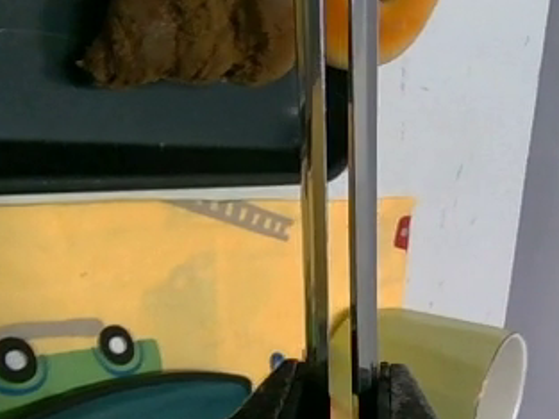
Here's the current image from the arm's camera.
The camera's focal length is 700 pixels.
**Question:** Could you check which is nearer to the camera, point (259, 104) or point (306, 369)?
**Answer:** Point (306, 369).

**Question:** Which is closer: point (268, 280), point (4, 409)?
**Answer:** Point (4, 409).

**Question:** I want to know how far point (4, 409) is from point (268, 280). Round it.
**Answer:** Around 16 cm.

